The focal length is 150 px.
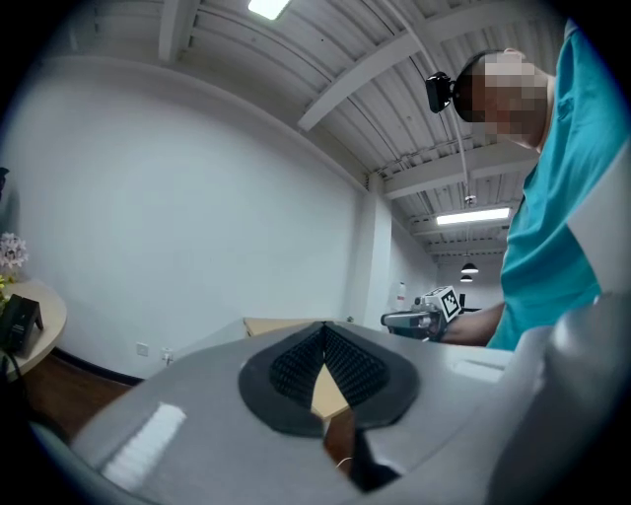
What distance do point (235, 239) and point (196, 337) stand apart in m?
0.77

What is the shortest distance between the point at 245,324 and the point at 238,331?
97 millimetres

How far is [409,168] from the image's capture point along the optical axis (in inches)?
67.92

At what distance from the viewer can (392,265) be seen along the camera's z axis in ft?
8.35

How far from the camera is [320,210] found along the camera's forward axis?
153.6cm

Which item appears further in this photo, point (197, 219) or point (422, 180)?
point (422, 180)

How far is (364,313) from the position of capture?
1.58m

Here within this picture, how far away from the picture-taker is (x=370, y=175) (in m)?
2.04

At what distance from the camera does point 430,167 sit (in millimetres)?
1485

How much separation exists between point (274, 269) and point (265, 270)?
0.256ft

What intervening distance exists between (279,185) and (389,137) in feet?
4.64

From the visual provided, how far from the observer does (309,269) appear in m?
1.42

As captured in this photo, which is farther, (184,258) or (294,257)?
(294,257)

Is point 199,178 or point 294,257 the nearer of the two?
point 199,178

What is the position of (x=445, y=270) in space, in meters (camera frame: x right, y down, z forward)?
(4.216, 0.614, 4.021)

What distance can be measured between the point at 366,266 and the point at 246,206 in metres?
1.42

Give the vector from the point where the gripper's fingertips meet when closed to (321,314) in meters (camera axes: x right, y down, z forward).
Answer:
(0.041, 0.597, 1.384)

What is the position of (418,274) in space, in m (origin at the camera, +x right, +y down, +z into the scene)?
(2.681, 0.598, 3.490)

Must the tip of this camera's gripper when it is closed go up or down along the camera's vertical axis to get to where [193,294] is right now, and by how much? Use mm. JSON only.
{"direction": "down", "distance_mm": 231}

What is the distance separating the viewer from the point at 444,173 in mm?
1331

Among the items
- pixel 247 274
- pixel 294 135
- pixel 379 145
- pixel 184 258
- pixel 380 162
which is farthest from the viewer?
pixel 380 162

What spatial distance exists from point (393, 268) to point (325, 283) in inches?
65.85

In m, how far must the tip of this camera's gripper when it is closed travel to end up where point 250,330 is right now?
0.93

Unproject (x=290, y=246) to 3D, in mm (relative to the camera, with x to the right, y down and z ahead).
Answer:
(-237, -54, 1302)

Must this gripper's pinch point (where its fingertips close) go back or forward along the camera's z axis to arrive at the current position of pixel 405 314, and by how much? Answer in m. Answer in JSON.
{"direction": "forward", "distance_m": 0.180}

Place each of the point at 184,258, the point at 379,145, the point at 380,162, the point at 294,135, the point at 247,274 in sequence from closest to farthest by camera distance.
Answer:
the point at 184,258, the point at 247,274, the point at 294,135, the point at 379,145, the point at 380,162

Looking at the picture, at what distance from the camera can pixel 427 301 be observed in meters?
0.31
